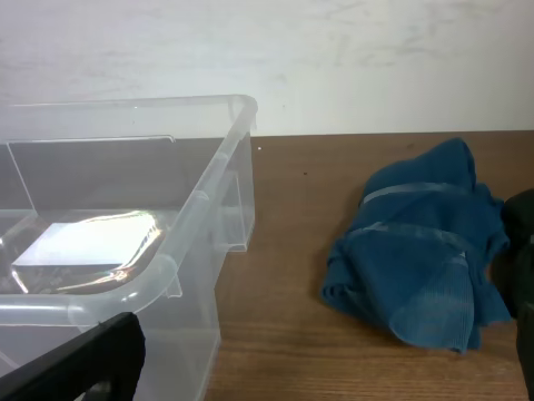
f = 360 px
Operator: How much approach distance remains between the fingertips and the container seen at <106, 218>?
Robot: 0.303 m
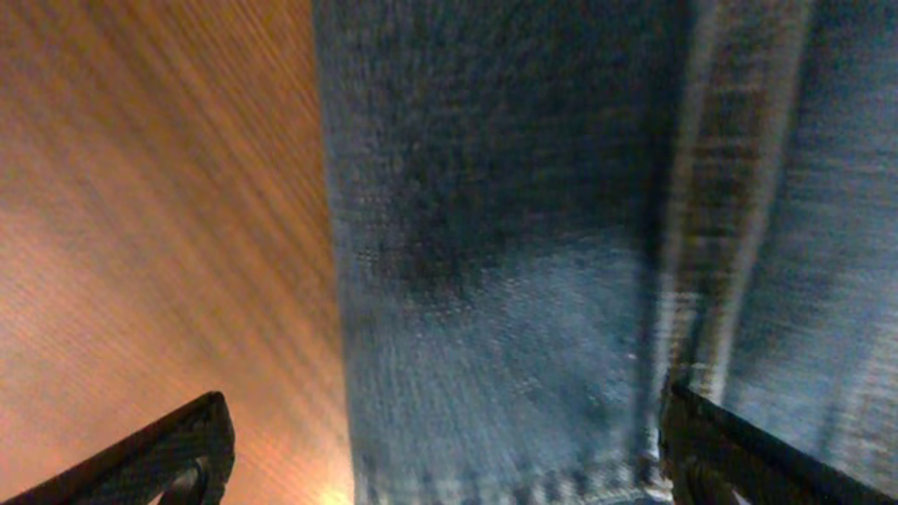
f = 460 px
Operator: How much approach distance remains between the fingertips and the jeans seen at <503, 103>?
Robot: 0.044 m
